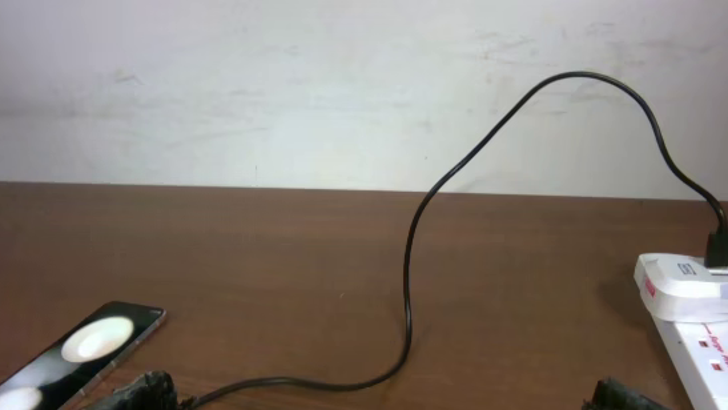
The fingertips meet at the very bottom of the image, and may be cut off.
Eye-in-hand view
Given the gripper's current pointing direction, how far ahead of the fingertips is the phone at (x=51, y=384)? 18.1 cm
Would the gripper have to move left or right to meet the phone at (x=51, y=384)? Left
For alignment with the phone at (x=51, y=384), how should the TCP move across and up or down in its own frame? 26.1 cm to the left; 17.0 cm down
